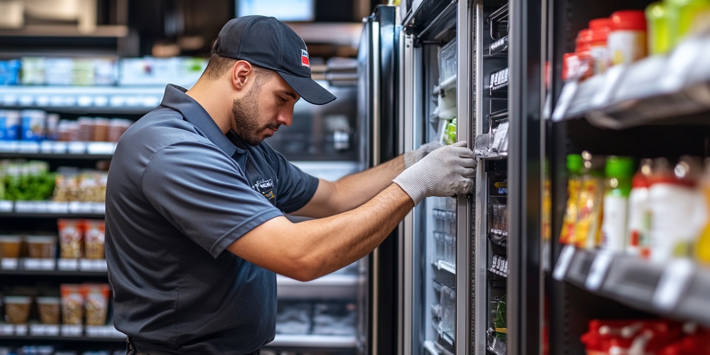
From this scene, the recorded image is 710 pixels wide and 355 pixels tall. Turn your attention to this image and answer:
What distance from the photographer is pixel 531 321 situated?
49.0 inches

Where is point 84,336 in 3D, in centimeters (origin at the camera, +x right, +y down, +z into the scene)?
(-185, 108, 392)

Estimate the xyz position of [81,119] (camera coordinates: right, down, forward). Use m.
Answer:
(-1.93, -0.41, 4.05)

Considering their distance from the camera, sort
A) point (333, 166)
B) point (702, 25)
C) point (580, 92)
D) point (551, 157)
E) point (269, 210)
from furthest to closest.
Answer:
point (333, 166) → point (269, 210) → point (551, 157) → point (580, 92) → point (702, 25)

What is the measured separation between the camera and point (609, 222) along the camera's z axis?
0.98 meters

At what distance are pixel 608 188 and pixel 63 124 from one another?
3.95m

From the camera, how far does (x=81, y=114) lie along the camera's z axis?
171 inches

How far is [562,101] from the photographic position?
1.10 meters

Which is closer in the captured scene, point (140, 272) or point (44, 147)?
point (140, 272)

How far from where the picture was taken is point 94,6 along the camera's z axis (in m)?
4.46

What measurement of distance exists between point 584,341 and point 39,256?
3924 mm

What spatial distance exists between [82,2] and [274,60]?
131 inches

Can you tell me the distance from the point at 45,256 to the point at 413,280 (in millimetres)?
2845

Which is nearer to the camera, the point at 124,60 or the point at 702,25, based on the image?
the point at 702,25

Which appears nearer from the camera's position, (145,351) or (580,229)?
(580,229)

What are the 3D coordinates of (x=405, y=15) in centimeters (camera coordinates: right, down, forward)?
(21, -67, 237)

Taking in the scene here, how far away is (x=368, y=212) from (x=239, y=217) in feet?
1.23

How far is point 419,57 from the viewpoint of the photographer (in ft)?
8.14

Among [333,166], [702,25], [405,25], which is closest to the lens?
[702,25]

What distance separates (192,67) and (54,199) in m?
1.34

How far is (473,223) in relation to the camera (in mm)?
1730

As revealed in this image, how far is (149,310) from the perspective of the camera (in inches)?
70.8

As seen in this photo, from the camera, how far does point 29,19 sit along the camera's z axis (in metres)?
4.43
